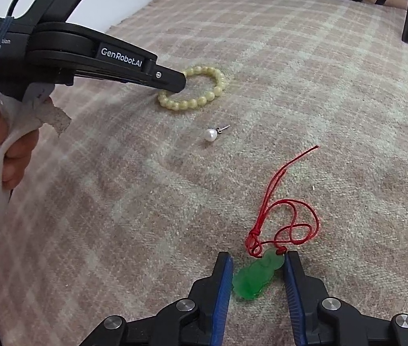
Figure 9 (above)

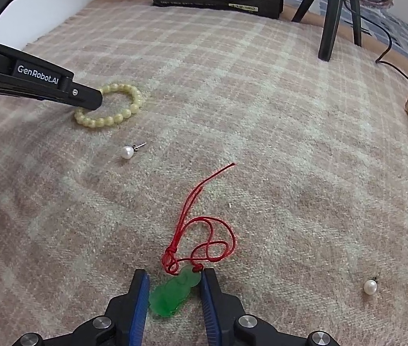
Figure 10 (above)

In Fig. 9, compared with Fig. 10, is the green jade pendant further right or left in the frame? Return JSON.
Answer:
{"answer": "right"}
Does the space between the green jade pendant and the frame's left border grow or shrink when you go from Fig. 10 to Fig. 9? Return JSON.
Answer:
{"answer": "grow"}
